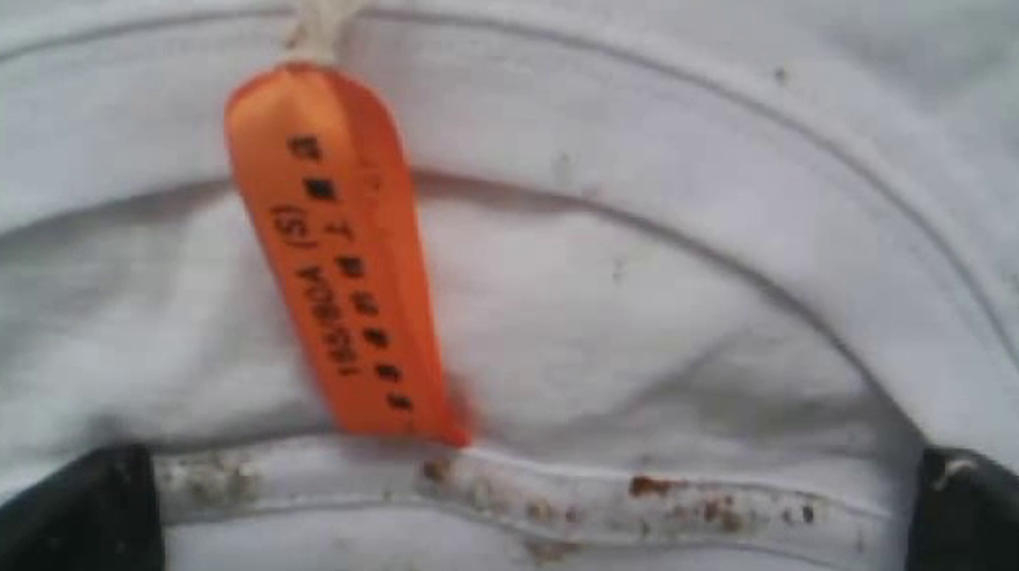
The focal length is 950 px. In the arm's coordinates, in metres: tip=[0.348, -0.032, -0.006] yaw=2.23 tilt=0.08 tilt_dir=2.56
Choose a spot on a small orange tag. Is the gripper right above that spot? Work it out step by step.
Small orange tag: at (325, 183)
Going straight down, the gripper lands at: (540, 494)
Error right in the image ≈ -0.023 m
Error up in the image ≈ 0.046 m
Image right, in the arm's axes = (cos(yaw), sin(yaw)) = (cos(2.23), sin(2.23)) = (-0.612, 0.790)
Image up, in the arm's axes = (-sin(yaw), cos(yaw)) = (-0.790, -0.612)
Move = error right × image right + error up × image up = -0.023 × (-0.612, 0.790) + 0.046 × (-0.790, -0.612) = (-0.022, -0.046) m
Goal = tip + move = (0.348, -0.032) + (-0.022, -0.046) = (0.326, -0.078) m
Length of the move = √((-0.022)² + (-0.046)²) = 0.051 m
Lined up (within 0.02 m)? 0.051 ≥ 0.02, so no
